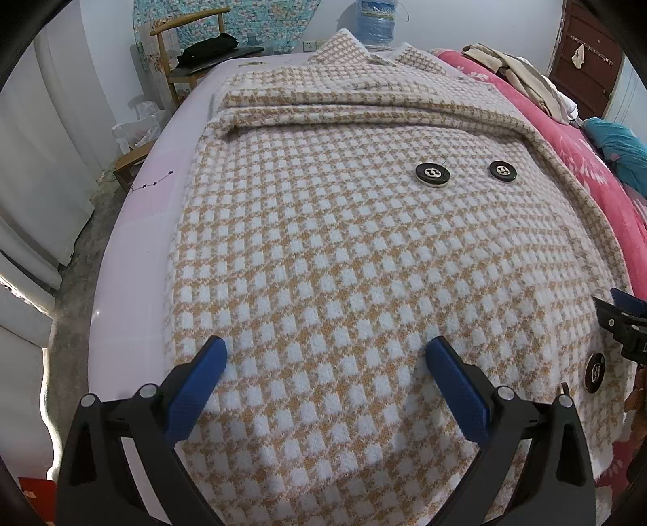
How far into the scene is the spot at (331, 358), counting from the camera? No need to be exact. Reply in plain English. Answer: From where the picture was taken, the spot at (331, 358) is about 10 cm away.
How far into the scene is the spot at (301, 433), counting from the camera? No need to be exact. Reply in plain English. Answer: From where the picture was taken, the spot at (301, 433) is about 9 cm away.
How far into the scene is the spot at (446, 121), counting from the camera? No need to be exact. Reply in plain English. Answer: From where the picture was taken, the spot at (446, 121) is about 20 cm away.
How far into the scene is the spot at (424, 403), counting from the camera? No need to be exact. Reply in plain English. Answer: From where the picture was taken, the spot at (424, 403) is about 9 cm away.
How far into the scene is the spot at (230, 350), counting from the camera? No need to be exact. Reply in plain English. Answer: From where the picture was taken, the spot at (230, 350) is about 11 cm away.
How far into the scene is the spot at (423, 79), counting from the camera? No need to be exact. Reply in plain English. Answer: From where the picture was taken, the spot at (423, 79) is about 24 cm away.
